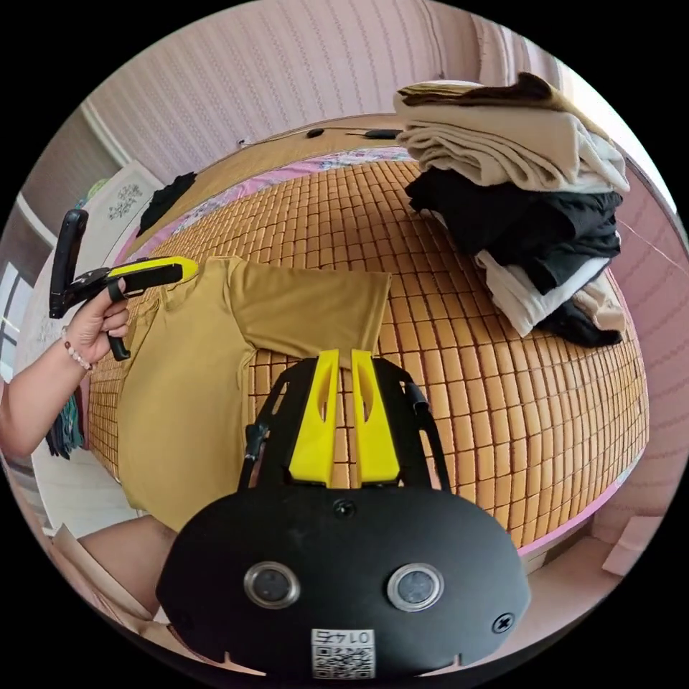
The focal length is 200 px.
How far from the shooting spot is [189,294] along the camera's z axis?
335 mm

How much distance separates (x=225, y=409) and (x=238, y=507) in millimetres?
236

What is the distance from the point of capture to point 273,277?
0.961ft

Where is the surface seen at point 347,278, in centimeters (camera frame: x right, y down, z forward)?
(0.0, -10.2, 26.7)

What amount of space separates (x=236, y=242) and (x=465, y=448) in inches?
20.50

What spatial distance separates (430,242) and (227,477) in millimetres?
437

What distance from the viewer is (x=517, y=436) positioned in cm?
16.5

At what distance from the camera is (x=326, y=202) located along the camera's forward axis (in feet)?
1.11

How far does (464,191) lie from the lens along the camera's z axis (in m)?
0.16

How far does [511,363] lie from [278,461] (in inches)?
10.05

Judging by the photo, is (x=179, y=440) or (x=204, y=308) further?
(x=204, y=308)

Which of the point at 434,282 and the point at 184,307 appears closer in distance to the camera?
the point at 434,282

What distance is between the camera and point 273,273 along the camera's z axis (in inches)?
11.63

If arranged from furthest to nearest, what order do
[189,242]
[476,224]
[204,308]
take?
[189,242] > [204,308] > [476,224]

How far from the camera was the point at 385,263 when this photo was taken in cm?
26.4

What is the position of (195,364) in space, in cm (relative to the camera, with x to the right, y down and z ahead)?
(-24.3, 2.0, 27.0)

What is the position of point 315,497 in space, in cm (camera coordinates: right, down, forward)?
(-0.9, 3.9, 4.6)

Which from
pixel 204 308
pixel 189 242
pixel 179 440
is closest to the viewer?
pixel 179 440

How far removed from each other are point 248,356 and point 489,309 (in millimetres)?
322

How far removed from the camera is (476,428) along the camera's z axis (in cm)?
18.0

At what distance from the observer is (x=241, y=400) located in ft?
0.77

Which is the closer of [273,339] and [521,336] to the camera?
[521,336]

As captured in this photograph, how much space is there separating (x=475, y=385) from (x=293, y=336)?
22.6 centimetres
